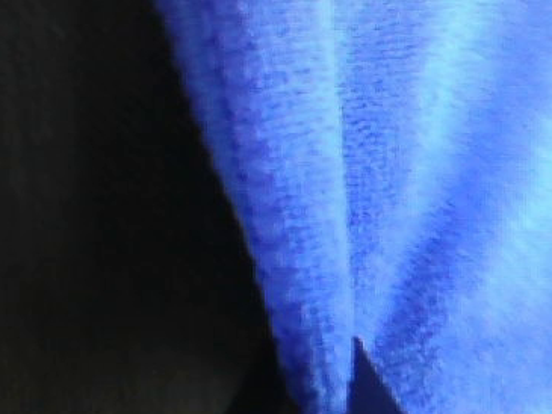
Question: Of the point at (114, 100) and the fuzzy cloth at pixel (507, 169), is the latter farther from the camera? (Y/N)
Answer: Y

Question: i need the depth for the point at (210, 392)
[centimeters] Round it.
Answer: Roughly 13 centimeters.

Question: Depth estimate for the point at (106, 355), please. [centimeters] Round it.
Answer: The depth is 12 centimeters.

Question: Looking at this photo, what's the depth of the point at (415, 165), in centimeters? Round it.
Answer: Looks like 13 centimeters.

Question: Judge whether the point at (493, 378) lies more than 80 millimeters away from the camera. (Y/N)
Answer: Y

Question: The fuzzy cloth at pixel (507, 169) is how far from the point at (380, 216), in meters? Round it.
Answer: Roughly 0.03 meters in a straight line.

